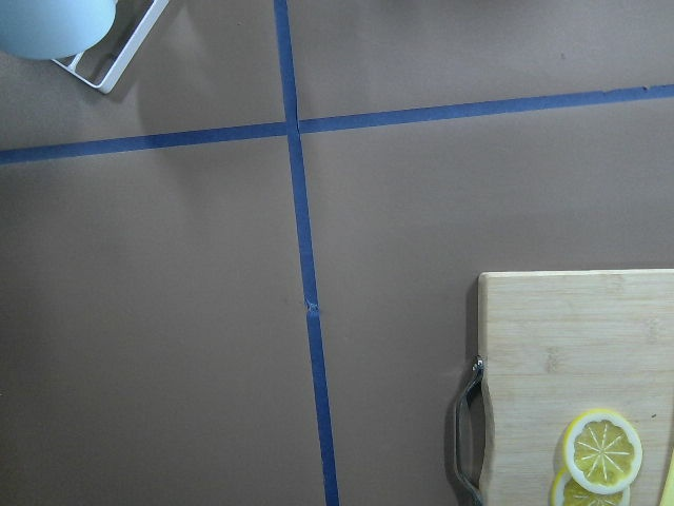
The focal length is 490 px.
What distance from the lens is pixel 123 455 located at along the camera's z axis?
0.373m

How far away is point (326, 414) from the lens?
375 millimetres

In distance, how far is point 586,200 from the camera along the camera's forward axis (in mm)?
372

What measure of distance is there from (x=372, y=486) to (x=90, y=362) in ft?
0.772

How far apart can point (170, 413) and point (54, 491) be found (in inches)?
4.26

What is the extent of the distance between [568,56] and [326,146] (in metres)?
0.195

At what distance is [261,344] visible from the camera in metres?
0.373

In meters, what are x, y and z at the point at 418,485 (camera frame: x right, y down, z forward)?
(0.062, 0.177, 0.377)

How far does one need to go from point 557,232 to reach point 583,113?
9.2 cm

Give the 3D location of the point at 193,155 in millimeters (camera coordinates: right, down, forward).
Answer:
(-108, -75, 368)

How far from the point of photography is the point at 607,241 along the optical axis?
0.373 m

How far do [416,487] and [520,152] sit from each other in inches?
10.56

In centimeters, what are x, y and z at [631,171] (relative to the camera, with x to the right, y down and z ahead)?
(22.4, -6.4, 37.2)

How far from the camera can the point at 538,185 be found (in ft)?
1.220

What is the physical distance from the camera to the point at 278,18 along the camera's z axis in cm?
36.7

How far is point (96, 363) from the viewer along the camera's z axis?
1.218 ft

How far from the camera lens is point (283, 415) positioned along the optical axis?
374mm

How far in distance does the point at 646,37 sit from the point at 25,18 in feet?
1.374
